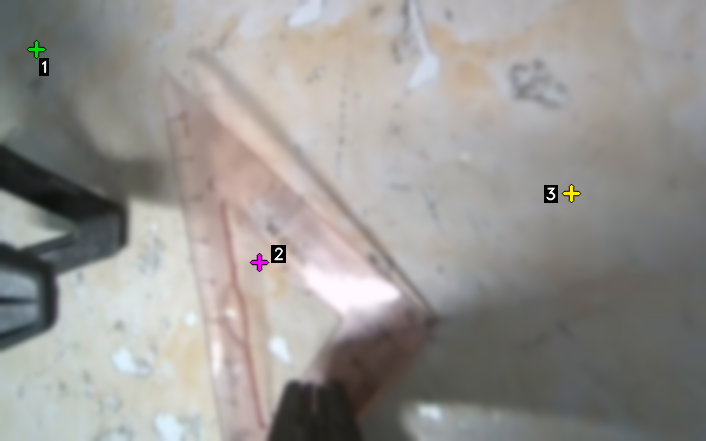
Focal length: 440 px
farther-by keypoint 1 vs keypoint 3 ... 8.8cm
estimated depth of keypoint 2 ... 11.4cm
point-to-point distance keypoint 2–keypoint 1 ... 14.2cm
